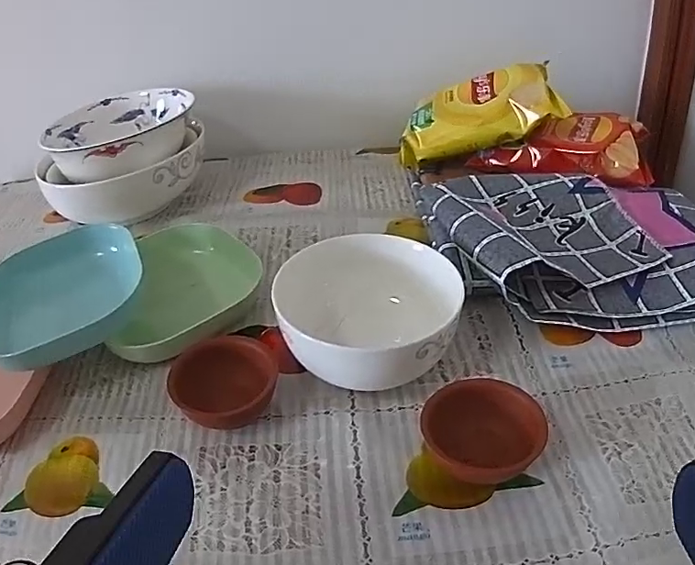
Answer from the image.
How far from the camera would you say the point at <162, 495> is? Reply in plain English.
The depth at the point at <162, 495> is 9.9 centimetres.
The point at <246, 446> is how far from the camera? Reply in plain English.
The point at <246, 446> sits 33.5 centimetres from the camera.
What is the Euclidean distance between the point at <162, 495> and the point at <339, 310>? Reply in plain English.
The segment joining the point at <162, 495> and the point at <339, 310> has a length of 30.5 centimetres.
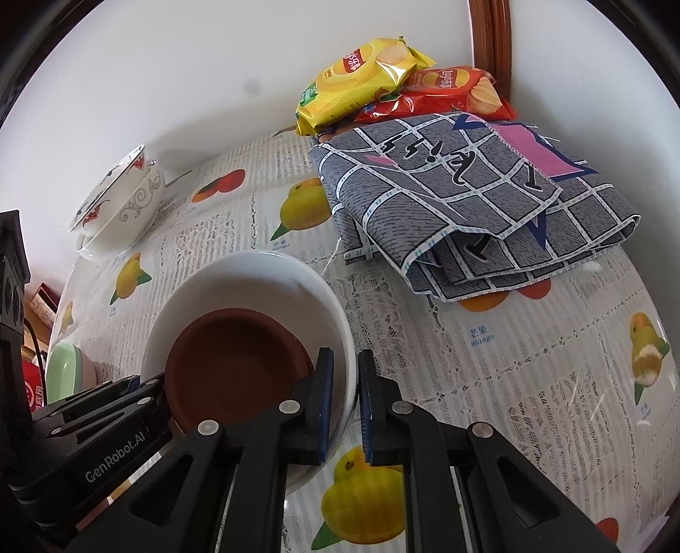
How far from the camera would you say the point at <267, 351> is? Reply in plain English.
The depth at the point at <267, 351> is 12.0 centimetres.
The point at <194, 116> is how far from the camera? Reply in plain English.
The point at <194, 116> sits 30.9 centimetres from the camera.
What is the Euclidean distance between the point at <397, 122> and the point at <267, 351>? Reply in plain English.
The segment joining the point at <397, 122> and the point at <267, 351> has a length of 22.6 centimetres.
